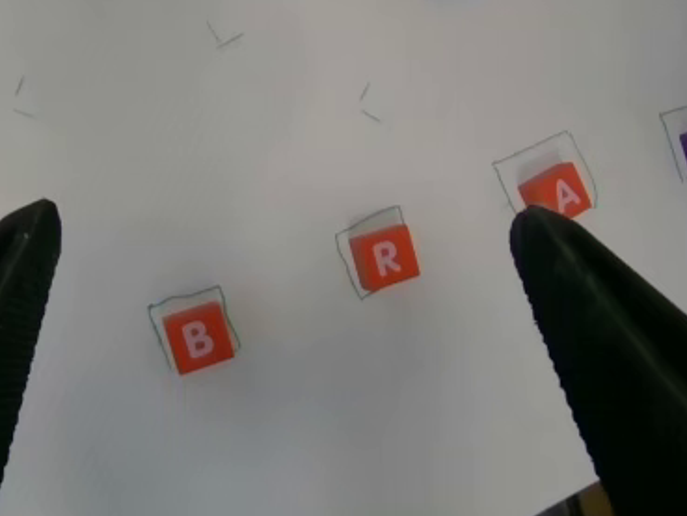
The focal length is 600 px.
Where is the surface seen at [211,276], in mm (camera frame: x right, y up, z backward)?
(-70, -10, -313)

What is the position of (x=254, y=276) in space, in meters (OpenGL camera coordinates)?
(-0.049, -0.010, -0.322)

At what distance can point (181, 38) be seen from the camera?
0.30 m

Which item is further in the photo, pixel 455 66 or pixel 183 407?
pixel 455 66

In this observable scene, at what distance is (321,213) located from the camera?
1.098 ft

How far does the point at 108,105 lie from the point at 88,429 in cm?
16.7

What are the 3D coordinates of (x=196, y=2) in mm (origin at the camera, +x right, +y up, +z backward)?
(-78, 136, -307)

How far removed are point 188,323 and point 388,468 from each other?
145 millimetres

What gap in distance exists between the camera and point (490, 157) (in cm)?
37.2

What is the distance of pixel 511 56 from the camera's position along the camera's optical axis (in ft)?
1.23

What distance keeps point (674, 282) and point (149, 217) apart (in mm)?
331

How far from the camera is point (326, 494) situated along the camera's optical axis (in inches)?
13.35

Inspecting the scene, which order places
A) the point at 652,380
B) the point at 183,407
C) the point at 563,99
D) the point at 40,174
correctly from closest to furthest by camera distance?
the point at 652,380
the point at 40,174
the point at 183,407
the point at 563,99

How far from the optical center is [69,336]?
0.942 feet

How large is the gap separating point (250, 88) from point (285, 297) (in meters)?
0.12

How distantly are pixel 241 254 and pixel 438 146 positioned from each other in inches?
5.18

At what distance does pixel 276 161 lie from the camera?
0.33 meters

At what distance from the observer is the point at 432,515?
0.36 metres

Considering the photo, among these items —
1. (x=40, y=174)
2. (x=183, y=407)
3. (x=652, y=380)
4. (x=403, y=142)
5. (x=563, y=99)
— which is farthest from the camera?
(x=563, y=99)

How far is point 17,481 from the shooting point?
11.00 inches

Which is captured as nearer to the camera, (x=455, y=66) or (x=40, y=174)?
(x=40, y=174)

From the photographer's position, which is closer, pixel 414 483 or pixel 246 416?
pixel 246 416

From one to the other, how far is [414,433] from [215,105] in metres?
0.21
